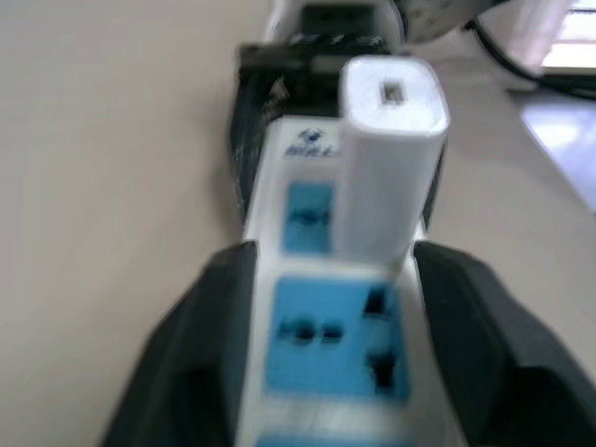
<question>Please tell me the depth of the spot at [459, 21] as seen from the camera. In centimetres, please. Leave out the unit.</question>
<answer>25.0</answer>
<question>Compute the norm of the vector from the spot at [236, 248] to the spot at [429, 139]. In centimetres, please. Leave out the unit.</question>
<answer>5.4</answer>
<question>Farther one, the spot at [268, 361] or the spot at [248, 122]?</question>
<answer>spot at [248, 122]</answer>
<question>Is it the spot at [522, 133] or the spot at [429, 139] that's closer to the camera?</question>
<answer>spot at [429, 139]</answer>
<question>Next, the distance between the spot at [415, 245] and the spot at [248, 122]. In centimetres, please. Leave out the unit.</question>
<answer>9.3</answer>
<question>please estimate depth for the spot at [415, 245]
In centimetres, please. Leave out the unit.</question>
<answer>10.5</answer>
